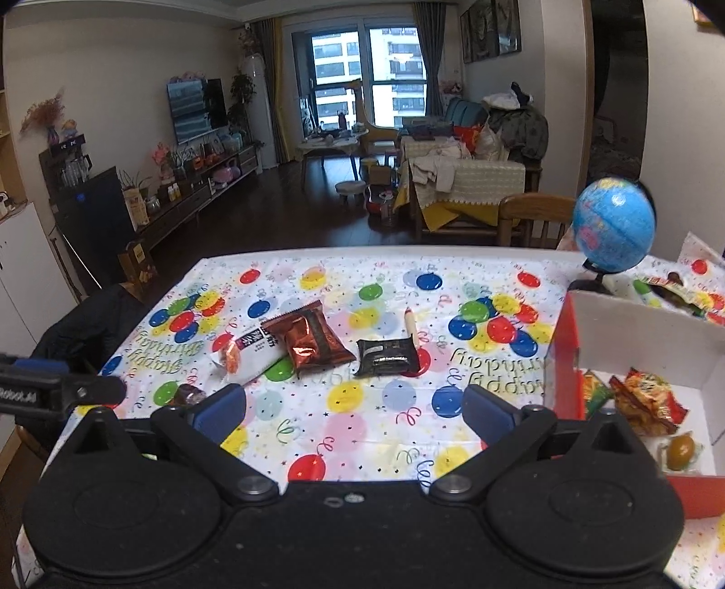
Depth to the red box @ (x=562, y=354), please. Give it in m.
0.30
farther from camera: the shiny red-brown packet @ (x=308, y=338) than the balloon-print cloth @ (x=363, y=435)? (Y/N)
Y
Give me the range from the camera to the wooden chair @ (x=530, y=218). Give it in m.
0.83
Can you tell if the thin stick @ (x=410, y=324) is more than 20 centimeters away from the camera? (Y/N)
Y
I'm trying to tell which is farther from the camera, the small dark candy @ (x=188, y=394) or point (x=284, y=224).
point (x=284, y=224)
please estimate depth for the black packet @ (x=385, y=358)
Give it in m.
0.39
